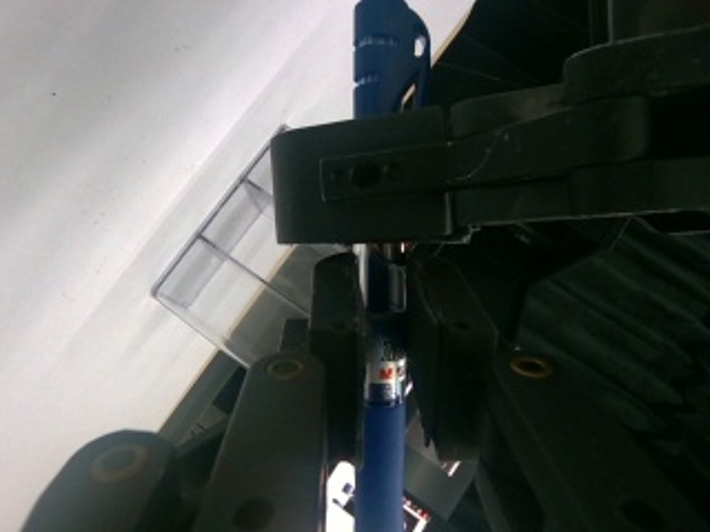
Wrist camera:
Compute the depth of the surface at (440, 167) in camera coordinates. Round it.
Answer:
Roughly 9cm.
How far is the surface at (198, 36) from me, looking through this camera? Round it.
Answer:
Roughly 18cm.
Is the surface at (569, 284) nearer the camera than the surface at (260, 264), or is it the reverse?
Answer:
The surface at (260, 264).
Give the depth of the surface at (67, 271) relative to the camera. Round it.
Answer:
Roughly 19cm.
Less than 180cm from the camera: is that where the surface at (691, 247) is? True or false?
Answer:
False.
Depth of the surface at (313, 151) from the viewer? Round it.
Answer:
Roughly 9cm.
